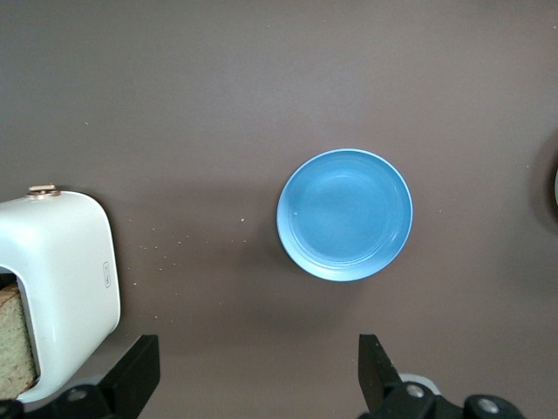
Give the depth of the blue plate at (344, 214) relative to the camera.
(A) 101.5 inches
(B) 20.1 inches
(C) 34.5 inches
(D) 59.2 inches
(B)
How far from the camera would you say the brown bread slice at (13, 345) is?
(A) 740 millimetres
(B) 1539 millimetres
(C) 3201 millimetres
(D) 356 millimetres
(D)
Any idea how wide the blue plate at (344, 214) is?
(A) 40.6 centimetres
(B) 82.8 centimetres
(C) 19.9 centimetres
(C)
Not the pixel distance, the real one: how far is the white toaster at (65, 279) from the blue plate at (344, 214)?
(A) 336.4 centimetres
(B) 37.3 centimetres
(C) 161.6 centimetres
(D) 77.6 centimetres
(B)
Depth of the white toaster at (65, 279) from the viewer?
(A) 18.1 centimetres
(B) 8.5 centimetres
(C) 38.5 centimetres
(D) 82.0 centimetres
(C)
